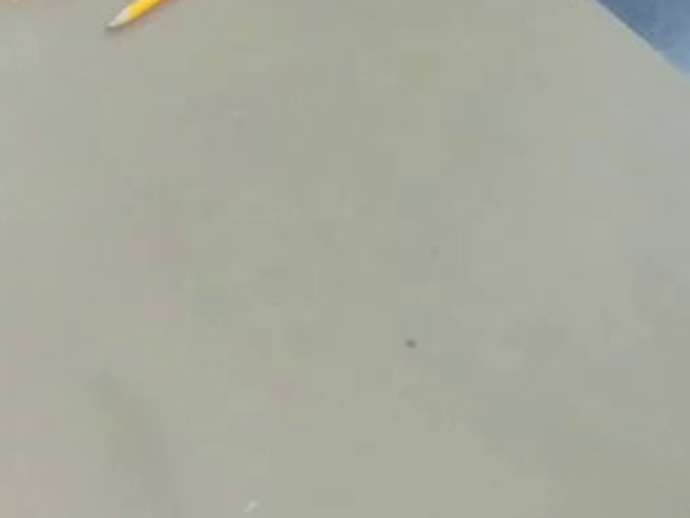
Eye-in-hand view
<question>How far is the spot at column 192, row 471 to the spot at column 455, row 386, in centimeters?</question>
<answer>13.7 centimetres.</answer>
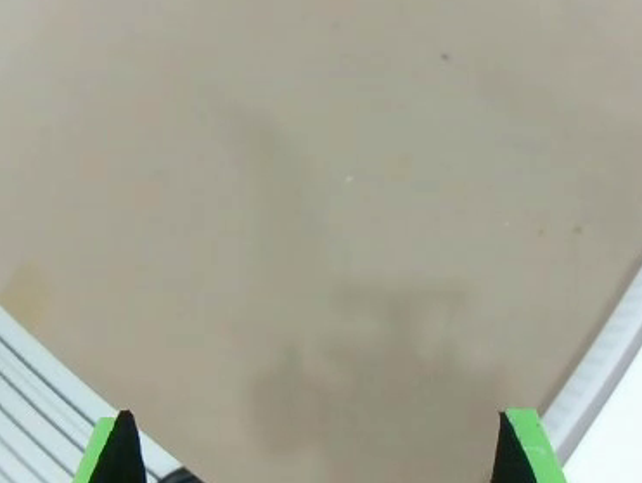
<question>How far is the spot at column 244, row 430 to the spot at column 563, row 182, in centimeters?</question>
<answer>27.8 centimetres.</answer>
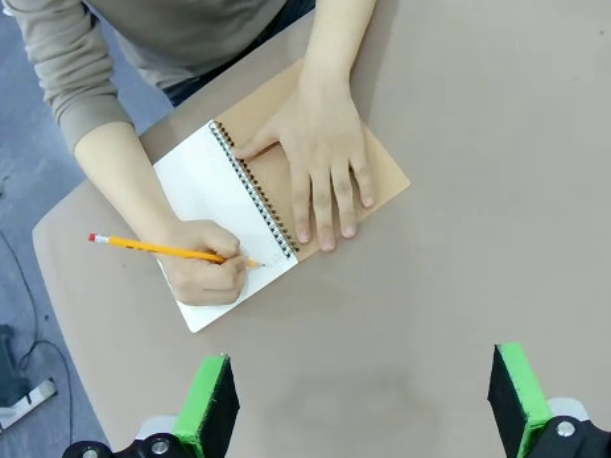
<question>How far is the spot at column 107, row 159 to the spot at column 4, row 23, in centimeters?</question>
<answer>255.4 centimetres.</answer>
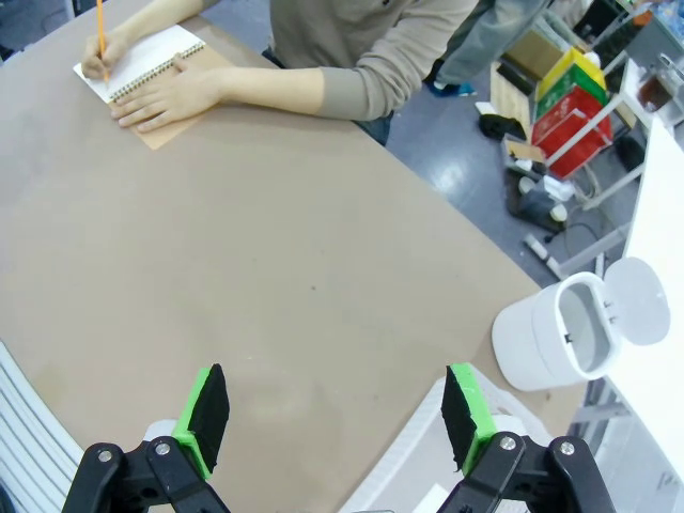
<question>How far is the spot at column 40, row 376 to the spot at column 37, row 399, in centimeters?</question>
<answer>2.8 centimetres.</answer>
